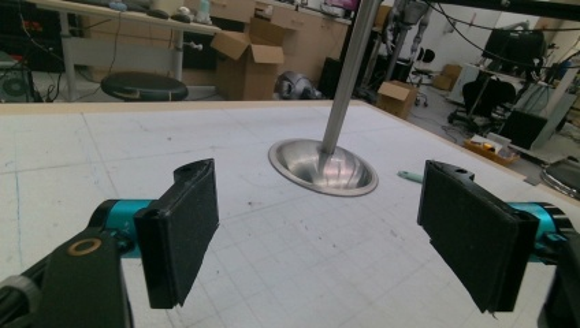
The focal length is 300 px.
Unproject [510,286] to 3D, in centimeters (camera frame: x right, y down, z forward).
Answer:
(5.2, 2.9, 6.9)

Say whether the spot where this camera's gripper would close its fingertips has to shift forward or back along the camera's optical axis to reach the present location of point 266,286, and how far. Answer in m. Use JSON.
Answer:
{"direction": "forward", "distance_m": 0.097}

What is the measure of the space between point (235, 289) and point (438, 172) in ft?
0.530

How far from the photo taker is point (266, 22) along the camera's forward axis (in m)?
2.449

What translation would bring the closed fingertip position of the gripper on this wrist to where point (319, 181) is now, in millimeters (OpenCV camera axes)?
(25, 13, 238)

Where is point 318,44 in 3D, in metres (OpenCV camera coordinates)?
(0.294, -1.265, 3.138)

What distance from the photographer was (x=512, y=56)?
3019 millimetres

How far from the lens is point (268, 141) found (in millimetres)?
430

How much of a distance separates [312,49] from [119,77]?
91.82 inches

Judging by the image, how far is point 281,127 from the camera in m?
0.487

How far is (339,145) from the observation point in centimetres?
47.4

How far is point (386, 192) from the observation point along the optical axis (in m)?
0.371

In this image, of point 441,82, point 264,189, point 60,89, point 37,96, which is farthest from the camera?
point 441,82

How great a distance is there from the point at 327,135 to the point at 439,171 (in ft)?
0.936

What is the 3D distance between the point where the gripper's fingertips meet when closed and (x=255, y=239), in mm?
152

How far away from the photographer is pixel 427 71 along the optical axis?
3.588m

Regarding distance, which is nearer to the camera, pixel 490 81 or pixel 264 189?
pixel 264 189

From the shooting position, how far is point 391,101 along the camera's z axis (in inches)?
113.22

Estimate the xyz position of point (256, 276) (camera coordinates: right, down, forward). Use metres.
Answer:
(-0.025, 0.083, 0.217)

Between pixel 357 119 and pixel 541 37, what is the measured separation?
3.481 metres

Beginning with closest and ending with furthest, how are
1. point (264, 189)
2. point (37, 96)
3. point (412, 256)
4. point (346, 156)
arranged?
point (412, 256), point (264, 189), point (346, 156), point (37, 96)

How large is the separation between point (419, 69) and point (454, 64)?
1.439 feet

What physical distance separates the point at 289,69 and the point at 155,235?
311.4 cm

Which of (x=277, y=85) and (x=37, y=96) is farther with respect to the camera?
(x=277, y=85)

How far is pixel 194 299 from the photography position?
190 millimetres

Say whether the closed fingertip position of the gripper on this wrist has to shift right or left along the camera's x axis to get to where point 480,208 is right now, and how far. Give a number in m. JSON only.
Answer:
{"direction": "right", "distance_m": 0.039}

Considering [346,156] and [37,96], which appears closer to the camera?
[346,156]
